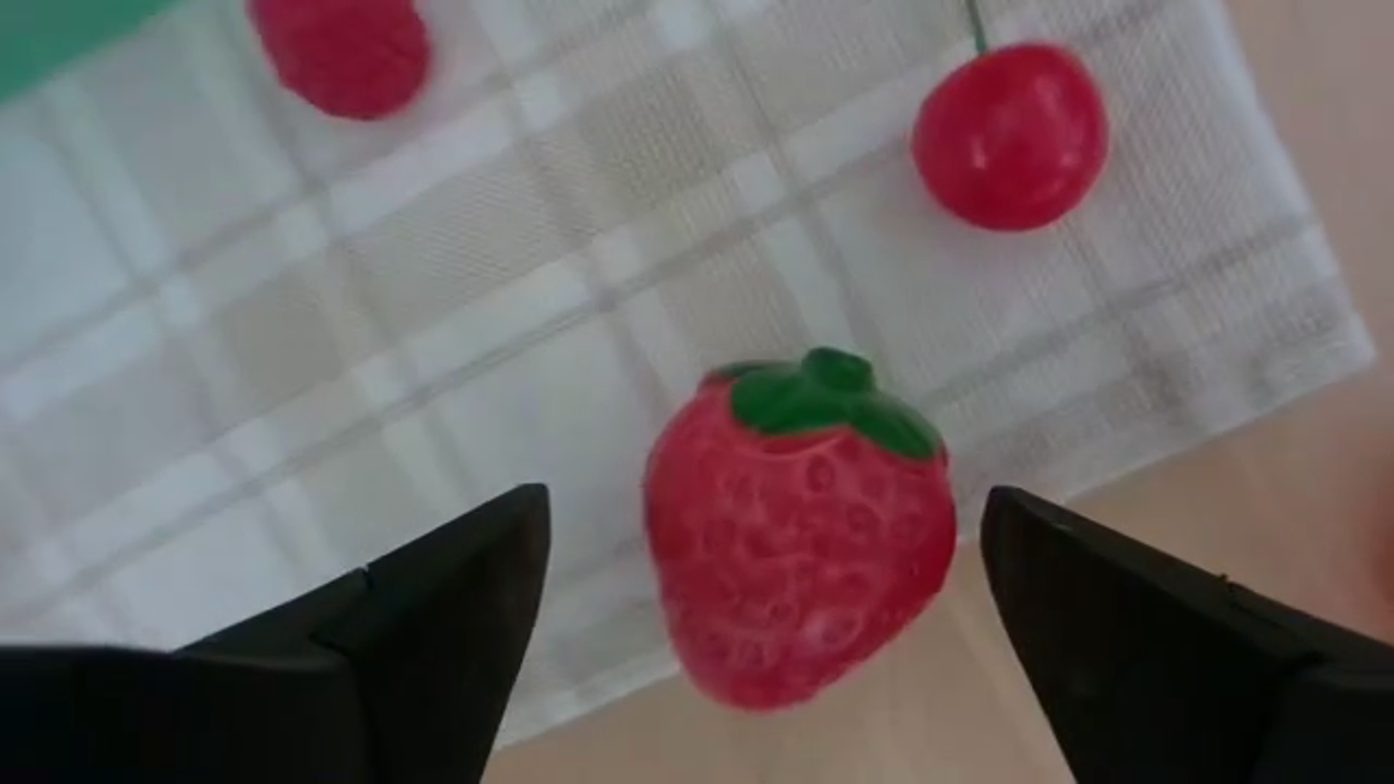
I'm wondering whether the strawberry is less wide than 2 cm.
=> no
